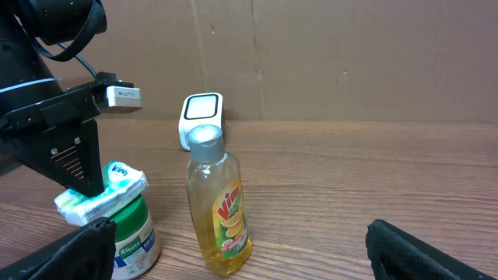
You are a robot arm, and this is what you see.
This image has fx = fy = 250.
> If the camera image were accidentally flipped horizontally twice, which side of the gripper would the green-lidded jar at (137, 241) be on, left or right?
left
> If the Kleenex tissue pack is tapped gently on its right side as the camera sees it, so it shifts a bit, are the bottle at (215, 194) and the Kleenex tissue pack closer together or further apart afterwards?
further apart
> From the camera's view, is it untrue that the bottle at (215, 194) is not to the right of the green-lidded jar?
yes
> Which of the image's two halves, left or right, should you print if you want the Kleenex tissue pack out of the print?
right
